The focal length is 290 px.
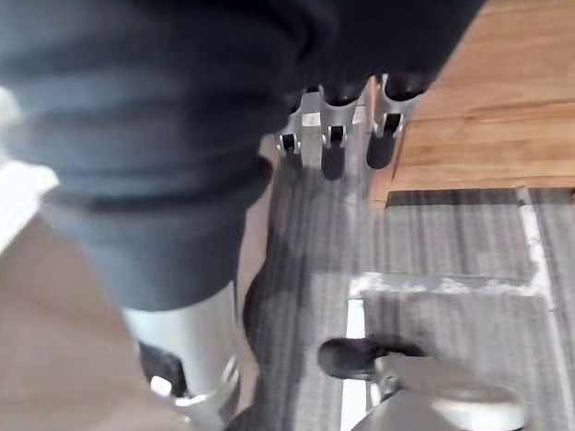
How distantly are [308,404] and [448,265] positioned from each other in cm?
40.4

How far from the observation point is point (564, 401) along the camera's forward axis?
50.2 cm

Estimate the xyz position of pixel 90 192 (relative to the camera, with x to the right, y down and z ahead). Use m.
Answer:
(-0.049, -0.006, 0.070)

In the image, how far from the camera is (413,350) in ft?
1.858

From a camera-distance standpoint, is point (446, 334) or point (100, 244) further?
point (446, 334)

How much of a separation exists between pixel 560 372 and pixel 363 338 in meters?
0.342

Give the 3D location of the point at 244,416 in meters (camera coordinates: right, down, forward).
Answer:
(-0.084, 0.392, 0.549)

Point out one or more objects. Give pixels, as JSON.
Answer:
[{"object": "light brown wooden cabinet", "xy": [489, 111]}]

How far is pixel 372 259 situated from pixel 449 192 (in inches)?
9.56

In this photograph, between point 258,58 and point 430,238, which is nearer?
point 258,58

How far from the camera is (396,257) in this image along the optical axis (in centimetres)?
64.7

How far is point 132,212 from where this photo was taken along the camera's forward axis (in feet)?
0.234

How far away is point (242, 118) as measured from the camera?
0.068m

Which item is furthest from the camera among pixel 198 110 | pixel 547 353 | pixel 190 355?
pixel 547 353

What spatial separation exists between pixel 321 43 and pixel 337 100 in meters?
0.091

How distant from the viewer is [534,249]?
622 mm

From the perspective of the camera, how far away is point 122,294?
94 mm

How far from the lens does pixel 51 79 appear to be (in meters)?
0.052
